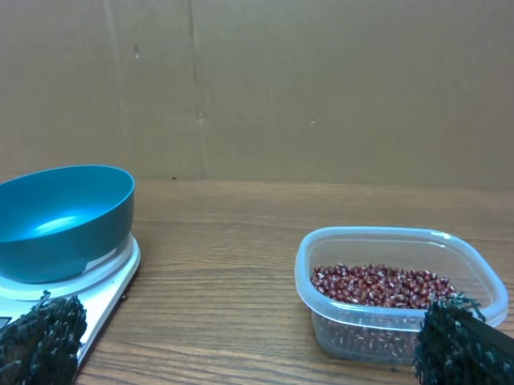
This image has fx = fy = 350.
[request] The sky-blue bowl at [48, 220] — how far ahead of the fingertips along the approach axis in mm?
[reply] 294 mm.
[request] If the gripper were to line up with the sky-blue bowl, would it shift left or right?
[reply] Left.
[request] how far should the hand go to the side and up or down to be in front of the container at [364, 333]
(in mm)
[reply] Right: 79 mm; down: 129 mm.
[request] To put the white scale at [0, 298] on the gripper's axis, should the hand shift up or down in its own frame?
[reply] Down.
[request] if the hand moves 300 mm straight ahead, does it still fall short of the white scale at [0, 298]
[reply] No.
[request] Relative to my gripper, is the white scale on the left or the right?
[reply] Left.
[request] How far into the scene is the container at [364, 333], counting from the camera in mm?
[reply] 254 mm.
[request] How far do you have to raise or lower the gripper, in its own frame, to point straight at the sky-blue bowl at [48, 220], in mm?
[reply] Down: 137 mm.
